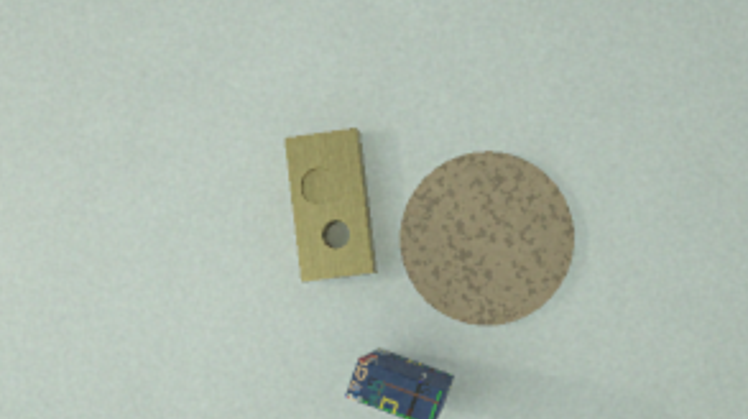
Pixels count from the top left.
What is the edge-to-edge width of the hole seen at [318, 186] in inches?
0.7 in
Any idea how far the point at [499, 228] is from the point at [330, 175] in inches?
3.6 in
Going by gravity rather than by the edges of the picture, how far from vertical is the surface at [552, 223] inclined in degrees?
90°
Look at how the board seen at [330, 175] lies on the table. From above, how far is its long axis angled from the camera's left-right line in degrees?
83°
